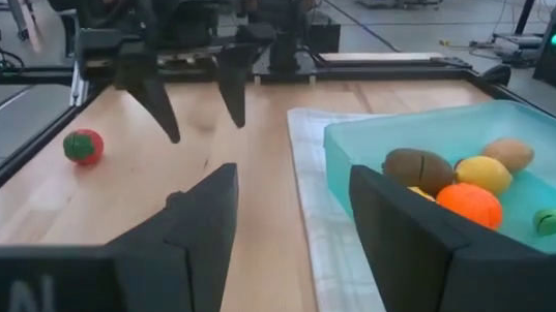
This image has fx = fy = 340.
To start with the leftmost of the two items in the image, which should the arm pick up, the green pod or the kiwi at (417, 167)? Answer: the kiwi
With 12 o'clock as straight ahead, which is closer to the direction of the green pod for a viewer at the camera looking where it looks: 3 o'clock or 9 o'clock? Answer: 3 o'clock
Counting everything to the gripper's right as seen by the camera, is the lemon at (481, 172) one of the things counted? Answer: yes
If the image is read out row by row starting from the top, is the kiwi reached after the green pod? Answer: no
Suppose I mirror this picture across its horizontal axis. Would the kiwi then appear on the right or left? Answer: right
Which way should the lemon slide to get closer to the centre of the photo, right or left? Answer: left
